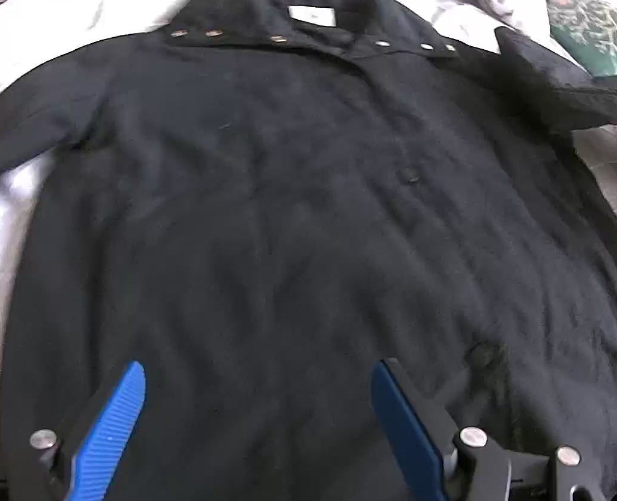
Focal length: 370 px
**Is the gap between the camera and point column 406, row 278 smaller than 50 centimeters? Reply YES or NO.**
YES

**Estimate depth: point column 397, row 422. Roughly is fine.**
approximately 9 centimeters

**Tell me the distance from the viewpoint to point column 291, row 443. Roughly is fine.**
approximately 19 centimeters

